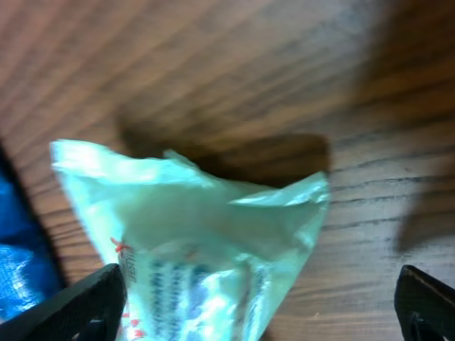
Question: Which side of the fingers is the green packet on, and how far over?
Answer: Left by 15 millimetres.

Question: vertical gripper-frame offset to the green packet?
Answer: Up by 13 millimetres.

